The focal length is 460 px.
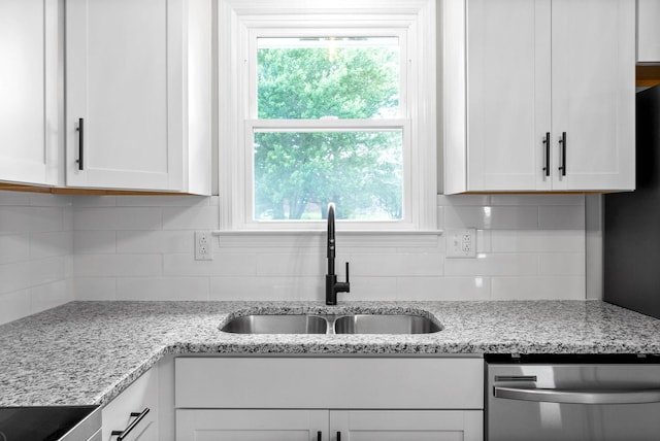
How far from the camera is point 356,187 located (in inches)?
85.2

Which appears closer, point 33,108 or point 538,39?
point 33,108

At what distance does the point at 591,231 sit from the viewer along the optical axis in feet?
6.79

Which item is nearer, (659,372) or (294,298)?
(659,372)

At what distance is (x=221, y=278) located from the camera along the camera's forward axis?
210 cm

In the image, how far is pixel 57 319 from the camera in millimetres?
1723

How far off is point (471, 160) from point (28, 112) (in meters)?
1.47

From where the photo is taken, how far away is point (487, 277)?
2092 mm

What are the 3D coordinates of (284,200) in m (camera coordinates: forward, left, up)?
(2.16, 0.21, 0.09)

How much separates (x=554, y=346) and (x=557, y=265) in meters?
0.80

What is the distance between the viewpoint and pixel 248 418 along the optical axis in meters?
1.42

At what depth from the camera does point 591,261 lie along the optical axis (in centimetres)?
207

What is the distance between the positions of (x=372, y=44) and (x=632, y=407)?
174 centimetres

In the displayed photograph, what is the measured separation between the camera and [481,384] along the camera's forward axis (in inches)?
56.1

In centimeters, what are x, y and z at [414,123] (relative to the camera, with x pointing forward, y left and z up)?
(212, -39, 45)

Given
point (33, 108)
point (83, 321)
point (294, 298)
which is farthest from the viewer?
point (294, 298)

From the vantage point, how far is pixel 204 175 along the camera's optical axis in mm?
2018

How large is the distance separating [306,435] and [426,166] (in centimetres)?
124

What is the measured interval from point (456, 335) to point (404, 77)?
1.23 metres

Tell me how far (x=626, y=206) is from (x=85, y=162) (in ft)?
6.71

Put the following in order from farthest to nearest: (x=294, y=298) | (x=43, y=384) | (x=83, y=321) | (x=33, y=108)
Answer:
1. (x=294, y=298)
2. (x=83, y=321)
3. (x=33, y=108)
4. (x=43, y=384)

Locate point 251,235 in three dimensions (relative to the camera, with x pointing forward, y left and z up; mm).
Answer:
(2092, 357, -68)

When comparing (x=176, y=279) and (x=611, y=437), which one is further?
(x=176, y=279)
